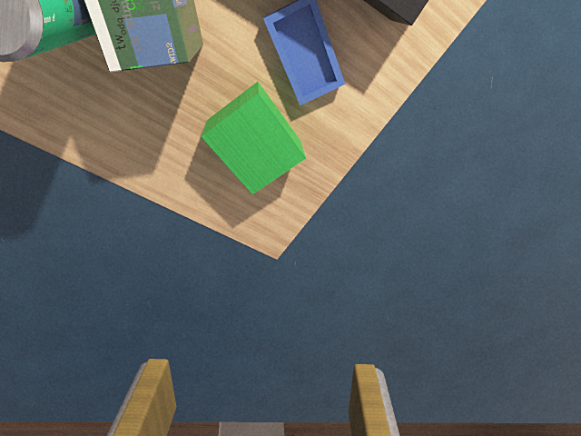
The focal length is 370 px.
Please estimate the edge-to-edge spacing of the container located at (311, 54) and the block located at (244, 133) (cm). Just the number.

2.0

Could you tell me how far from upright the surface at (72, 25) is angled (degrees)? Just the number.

0

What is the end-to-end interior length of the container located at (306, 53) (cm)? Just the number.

6.5

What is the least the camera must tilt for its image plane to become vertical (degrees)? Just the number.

57

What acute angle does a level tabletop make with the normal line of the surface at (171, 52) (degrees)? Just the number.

90

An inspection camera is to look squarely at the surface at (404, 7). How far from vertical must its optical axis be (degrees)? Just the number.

0

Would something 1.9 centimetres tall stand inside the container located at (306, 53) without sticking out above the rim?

no

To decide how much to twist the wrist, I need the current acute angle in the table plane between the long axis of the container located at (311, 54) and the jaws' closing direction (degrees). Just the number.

65

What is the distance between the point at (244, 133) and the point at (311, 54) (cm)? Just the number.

9.2

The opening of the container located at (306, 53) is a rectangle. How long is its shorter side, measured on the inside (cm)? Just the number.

3.3

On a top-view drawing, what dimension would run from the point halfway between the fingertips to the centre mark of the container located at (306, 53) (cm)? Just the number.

8.3

